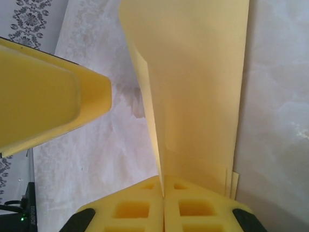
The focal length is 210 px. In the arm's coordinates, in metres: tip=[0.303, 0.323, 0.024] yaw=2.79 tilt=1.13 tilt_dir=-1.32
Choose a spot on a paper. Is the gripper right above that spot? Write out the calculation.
Paper: pixel (196, 81)
Going straight down, the gripper lands at: (188, 186)
Offset right in the picture ~ 0.014 m
Offset up in the picture ~ 0.049 m
Picture right, in the arm's axes = (cos(yaw), sin(yaw)) = (cos(2.79), sin(2.79)) = (-0.939, 0.344)
Picture up, in the arm's axes = (-sin(yaw), cos(yaw)) = (-0.344, -0.939)
Move = offset right * picture right + offset up * picture up = 0.014 * (-0.939, 0.344) + 0.049 * (-0.344, -0.939) = (-0.030, -0.041) m
Target = tip + move = (0.303, 0.323) + (-0.030, -0.041) = (0.273, 0.282) m
Distance to move = sqrt((-0.030)**2 + (-0.041)**2) = 0.051 m
Lined up (within 0.02 m)? 0.051 >= 0.02, so no
